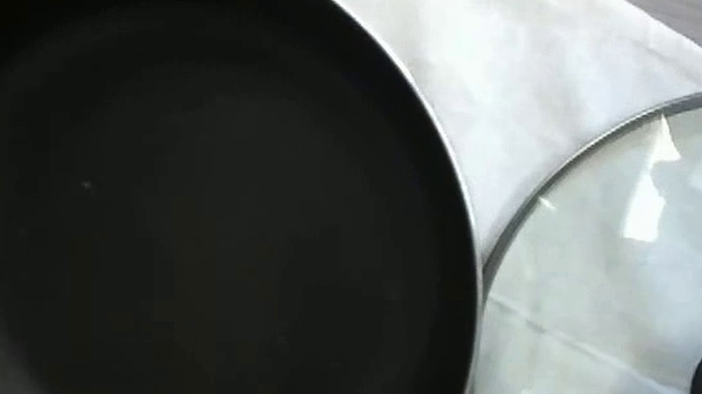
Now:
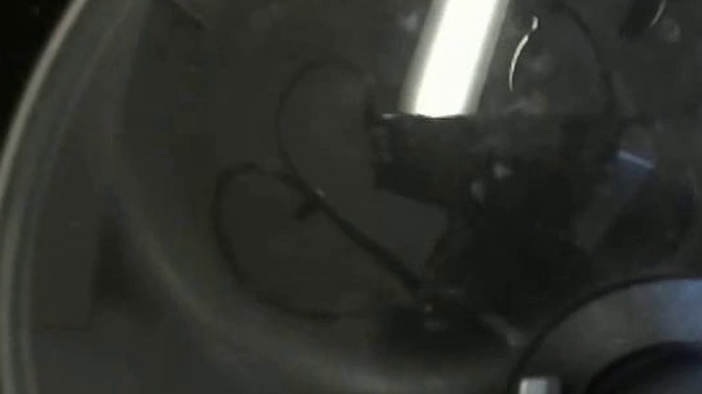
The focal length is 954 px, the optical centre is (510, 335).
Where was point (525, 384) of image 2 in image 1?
moved
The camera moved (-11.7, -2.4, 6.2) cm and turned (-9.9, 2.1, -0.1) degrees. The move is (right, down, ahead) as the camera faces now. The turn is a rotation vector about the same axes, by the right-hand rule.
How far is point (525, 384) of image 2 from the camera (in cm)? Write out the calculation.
Same point in image 1: it moved, so can't triangulate
Depth by eye ≈ 15.6 cm
